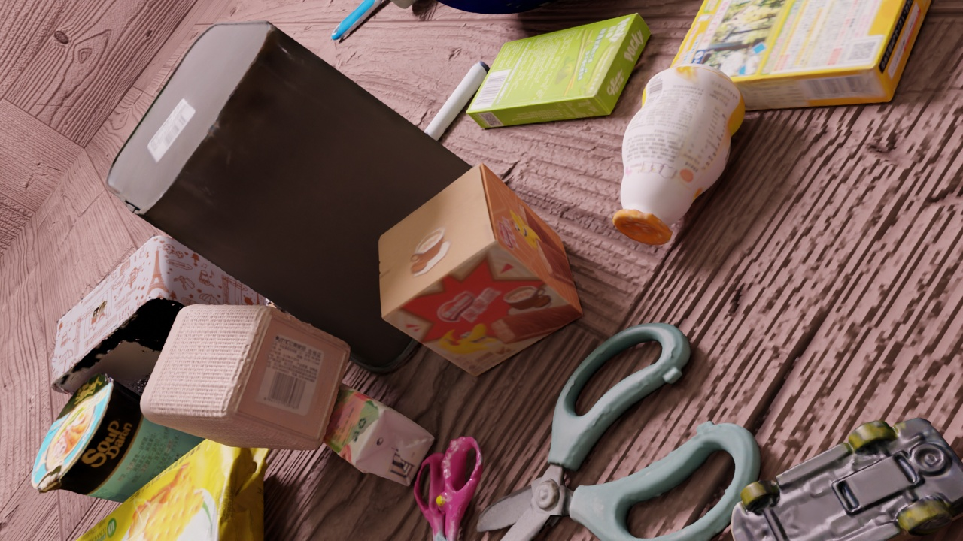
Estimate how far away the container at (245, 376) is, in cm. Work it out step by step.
Edge pixels: (160, 351), (333, 405)
Actual size ~ 12.7 cm
Size in pixels = sqrt((333 - 160)**2 + (405 - 351)**2) = 181 px
Focal length ~ 690 px
Distance from the camera = focal length * actual size / size in pixels = 690 * 12.7 / 181 = 48.4 cm
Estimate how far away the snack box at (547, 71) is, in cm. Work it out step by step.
Edge pixels: (473, 97), (637, 60)
Actual size ~ 14.4 cm
Size in pixels = sqrt((637 - 473)**2 + (97 - 60)**2) = 168 px
Distance from the camera = focal length * actual size / size in pixels = 690 * 14.4 / 168 = 59.1 cm
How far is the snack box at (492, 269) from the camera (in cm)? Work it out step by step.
Edge pixels: (393, 326), (540, 217)
Actual size ~ 12.1 cm
Size in pixels = sqrt((540 - 393)**2 + (326 - 217)**2) = 183 px
Distance from the camera = focal length * actual size / size in pixels = 690 * 12.1 / 183 = 45.6 cm
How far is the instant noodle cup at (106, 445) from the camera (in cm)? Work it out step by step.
Edge pixels: (115, 380), (40, 492)
Actual size ~ 12.4 cm
Size in pixels = sqrt((115 - 40)**2 + (492 - 380)**2) = 135 px
Distance from the camera = focal length * actual size / size in pixels = 690 * 12.4 / 135 = 63.4 cm
